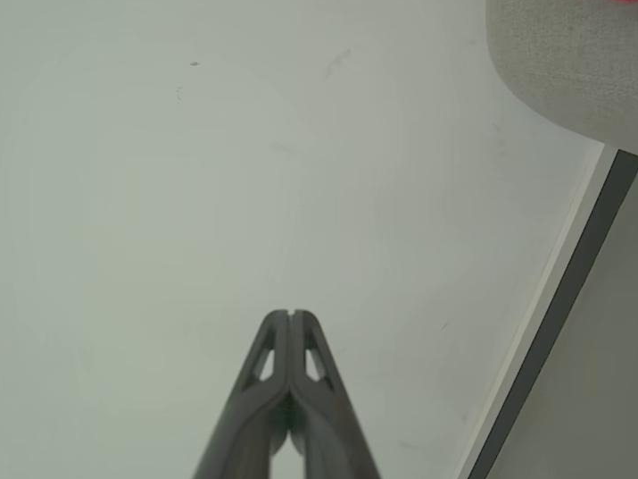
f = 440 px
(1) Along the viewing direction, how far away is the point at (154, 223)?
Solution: Roughly 59 centimeters.
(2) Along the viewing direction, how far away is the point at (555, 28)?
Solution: Roughly 29 centimeters.
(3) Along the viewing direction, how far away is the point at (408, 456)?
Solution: Roughly 79 centimeters.
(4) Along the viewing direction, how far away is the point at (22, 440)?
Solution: Roughly 71 centimeters.
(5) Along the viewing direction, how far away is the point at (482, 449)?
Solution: Roughly 78 centimeters.
